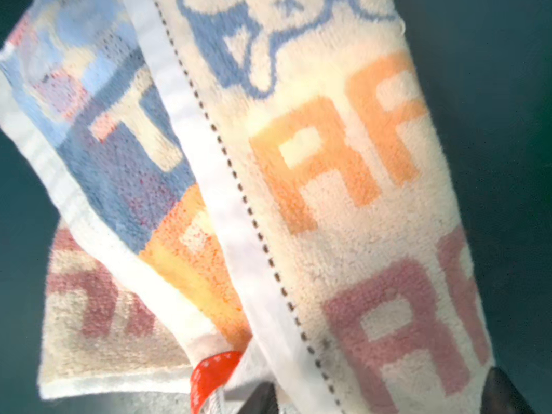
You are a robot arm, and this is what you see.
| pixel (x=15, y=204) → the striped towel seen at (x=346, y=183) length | 6.4 inches. |
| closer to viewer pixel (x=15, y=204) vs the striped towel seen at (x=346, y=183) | The striped towel seen at (x=346, y=183). |
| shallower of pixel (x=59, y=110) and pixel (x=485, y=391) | Pixel (x=485, y=391). |
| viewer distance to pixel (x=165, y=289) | 6.2 inches. |
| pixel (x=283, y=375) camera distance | 4.4 inches. |
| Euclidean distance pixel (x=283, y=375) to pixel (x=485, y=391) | 2.4 inches. |
